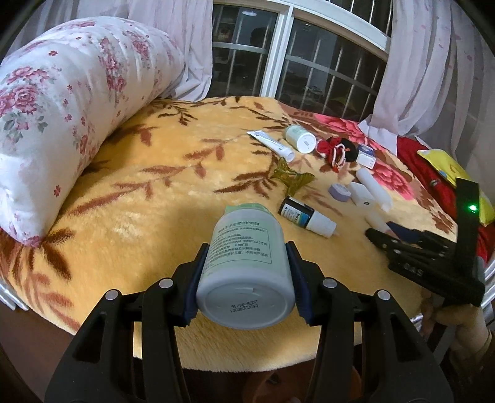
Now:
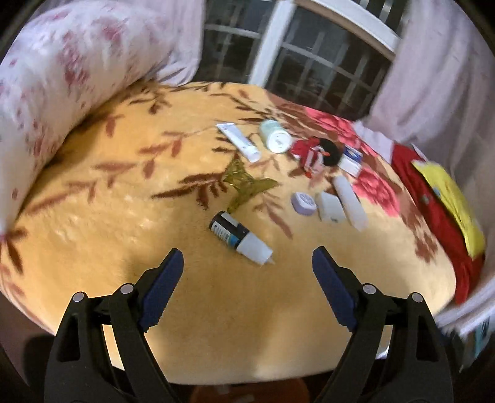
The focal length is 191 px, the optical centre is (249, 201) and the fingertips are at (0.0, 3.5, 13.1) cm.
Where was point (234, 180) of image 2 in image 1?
[282, 175]
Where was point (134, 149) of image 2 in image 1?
[179, 155]
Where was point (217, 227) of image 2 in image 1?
[287, 209]
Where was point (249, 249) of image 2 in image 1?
[317, 224]
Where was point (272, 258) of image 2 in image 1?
[336, 231]
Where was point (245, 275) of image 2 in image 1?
[319, 246]
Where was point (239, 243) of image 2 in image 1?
[308, 220]
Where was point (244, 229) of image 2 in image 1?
[310, 208]
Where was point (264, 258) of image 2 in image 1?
[330, 231]
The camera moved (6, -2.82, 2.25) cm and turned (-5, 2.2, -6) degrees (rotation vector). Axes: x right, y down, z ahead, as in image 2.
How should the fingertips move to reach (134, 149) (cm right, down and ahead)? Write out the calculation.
Same point in image 1: (179, 155)
Lens distortion: too large to triangulate
Estimated depth ≈ 23.4 cm
Right of the camera ≈ -16.7 cm
Down from the camera ≈ -7.6 cm
Offset = (right, down, depth) - fingertips = (-16.7, -7.6, 23.4) - (0.0, 3.5, 13.1) = (-16.7, -11.1, 10.3) cm
Would the fingertips close on that exact spot? no
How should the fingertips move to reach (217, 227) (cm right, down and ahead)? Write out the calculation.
Same point in image 1: (287, 209)
Lens distortion: small
With the camera's turn undone = (287, 209) rotated by (5, -2.2, 6) degrees = (279, 196)
Shift in x = 279 - 217 = 62 px
Pixels from centre = 279 - 249 = 30 px
Depth = (focal length · move right - pixels from centre · move ahead) / shift = (191 · 6 - 30 · 2.25) / 62 = (1146 - 67.5) / 62 = 1078.5 / 62 = 17.4 cm
Right of the camera = (x - centre x) · depth / focal length = (217 - 249) · 17.4 / 191 = -2.9 cm
Down from the camera = (y - centre y) · depth / focal length = (227 - 201) · 17.4 / 191 = 2.4 cm
Offset = (right, down, depth) - fingertips = (-2.9, 2.4, 17.4) - (0.0, 3.5, 13.1) = (-2.9, -1.1, 4.3) cm
Would the fingertips close on that exact spot? no
